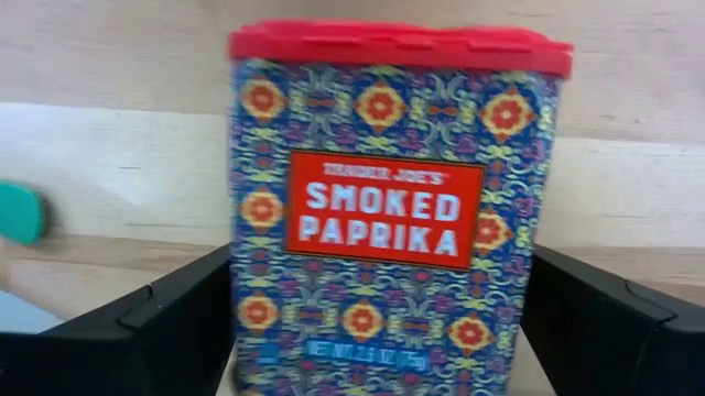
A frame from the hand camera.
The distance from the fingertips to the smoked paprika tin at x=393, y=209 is 43 millimetres.
